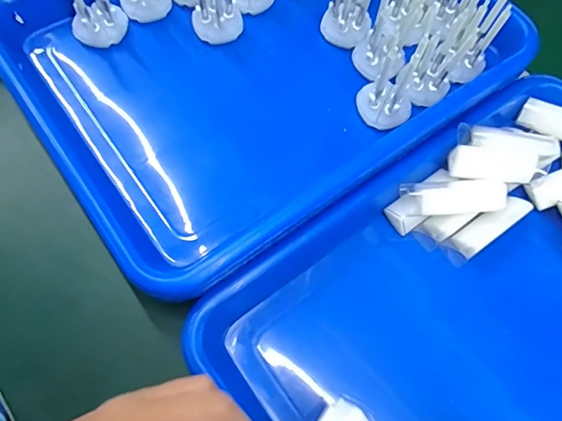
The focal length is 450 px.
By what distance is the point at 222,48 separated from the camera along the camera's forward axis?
33.6cm

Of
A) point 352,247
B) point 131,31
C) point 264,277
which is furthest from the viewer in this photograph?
point 131,31

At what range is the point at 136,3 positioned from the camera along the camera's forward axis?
0.331 metres

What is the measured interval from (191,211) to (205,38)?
0.134 meters

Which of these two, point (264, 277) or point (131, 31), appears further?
point (131, 31)

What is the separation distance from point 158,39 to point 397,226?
0.221 metres

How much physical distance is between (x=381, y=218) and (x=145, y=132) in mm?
171

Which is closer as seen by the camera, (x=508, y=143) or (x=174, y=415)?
(x=174, y=415)

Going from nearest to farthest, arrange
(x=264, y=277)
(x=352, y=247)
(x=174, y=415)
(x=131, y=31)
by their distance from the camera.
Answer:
(x=174, y=415) < (x=264, y=277) < (x=352, y=247) < (x=131, y=31)

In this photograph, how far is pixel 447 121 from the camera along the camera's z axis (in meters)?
0.302

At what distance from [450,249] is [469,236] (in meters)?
0.015

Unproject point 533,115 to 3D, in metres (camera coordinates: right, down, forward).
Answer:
(0.188, -0.071, 0.333)

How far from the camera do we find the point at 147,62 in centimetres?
33.0

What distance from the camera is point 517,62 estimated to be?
319 millimetres

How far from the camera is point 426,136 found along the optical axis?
0.297 meters

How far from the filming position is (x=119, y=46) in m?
0.330

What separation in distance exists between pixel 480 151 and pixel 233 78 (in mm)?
180

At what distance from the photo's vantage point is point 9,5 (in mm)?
311

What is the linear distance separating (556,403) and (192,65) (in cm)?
32.9

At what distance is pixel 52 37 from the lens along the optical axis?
12.77 inches

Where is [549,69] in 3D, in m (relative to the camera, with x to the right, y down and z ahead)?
(0.424, -0.222, 0.703)

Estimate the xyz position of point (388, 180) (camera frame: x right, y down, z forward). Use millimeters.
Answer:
(72, -20, 300)

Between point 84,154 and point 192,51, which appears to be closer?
point 84,154
